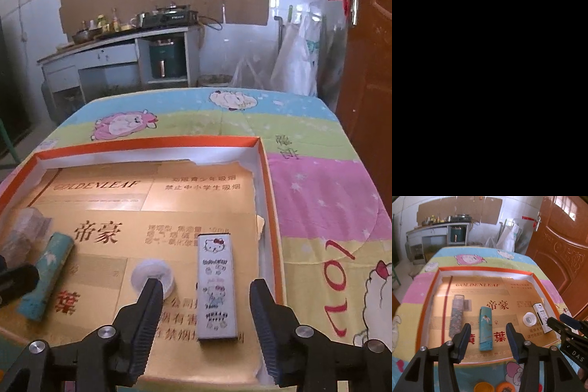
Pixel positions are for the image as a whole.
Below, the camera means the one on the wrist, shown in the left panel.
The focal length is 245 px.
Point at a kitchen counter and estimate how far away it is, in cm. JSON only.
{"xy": [117, 49], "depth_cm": 121.7}
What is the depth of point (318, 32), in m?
0.91
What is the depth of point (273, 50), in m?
1.49
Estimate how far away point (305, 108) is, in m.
0.39
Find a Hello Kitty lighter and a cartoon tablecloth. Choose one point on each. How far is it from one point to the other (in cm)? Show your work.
Hello Kitty lighter: at (217, 284), depth ≈ 15.8 cm
Cartoon tablecloth: at (323, 204), depth ≈ 22.4 cm
Gap in the image plane ≈ 12.4 cm
Depth gap = 22.4 - 15.8 = 6.6 cm
Distance = √(gap in the image plane² + depth gap²) = √(12.4² + 6.6²) = 14.0 cm
